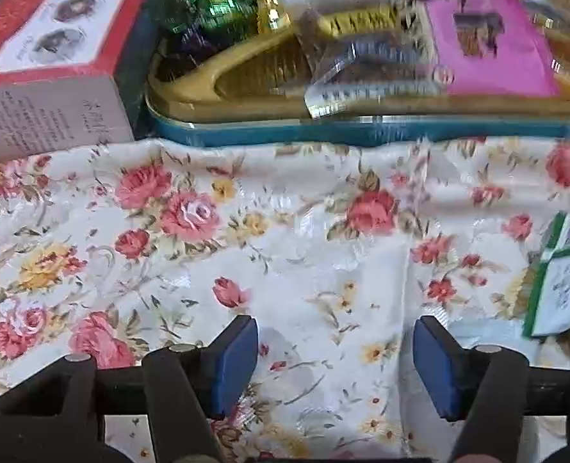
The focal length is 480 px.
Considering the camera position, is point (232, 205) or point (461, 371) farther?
point (232, 205)

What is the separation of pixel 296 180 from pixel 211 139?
4.2cm

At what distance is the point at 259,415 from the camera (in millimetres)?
152

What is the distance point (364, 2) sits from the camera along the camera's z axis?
0.660ft

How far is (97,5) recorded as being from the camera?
20.9 cm

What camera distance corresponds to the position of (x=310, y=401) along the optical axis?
15.5 centimetres

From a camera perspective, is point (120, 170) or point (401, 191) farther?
point (120, 170)

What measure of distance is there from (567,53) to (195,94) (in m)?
0.199

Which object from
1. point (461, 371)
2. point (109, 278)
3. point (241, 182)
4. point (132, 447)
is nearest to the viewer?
point (461, 371)

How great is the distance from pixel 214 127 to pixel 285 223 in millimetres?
53

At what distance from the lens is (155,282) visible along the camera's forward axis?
0.602ft

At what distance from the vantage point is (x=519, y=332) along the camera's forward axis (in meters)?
0.163

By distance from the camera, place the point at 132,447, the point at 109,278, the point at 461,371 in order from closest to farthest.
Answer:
the point at 461,371 < the point at 132,447 < the point at 109,278

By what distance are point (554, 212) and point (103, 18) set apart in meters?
0.230

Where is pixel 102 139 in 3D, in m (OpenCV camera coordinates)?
(-0.088, -0.043, 0.215)

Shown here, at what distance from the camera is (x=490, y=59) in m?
0.206

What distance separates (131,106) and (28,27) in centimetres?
7.6

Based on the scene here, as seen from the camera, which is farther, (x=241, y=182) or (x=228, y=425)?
(x=241, y=182)

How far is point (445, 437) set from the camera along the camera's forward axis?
14.3 cm

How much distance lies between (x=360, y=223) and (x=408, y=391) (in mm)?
73

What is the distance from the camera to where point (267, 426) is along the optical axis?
0.492 ft

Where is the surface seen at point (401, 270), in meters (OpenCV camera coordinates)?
(0.045, 0.015, 0.182)

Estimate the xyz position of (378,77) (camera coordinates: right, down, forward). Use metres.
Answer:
(0.040, -0.067, 0.196)
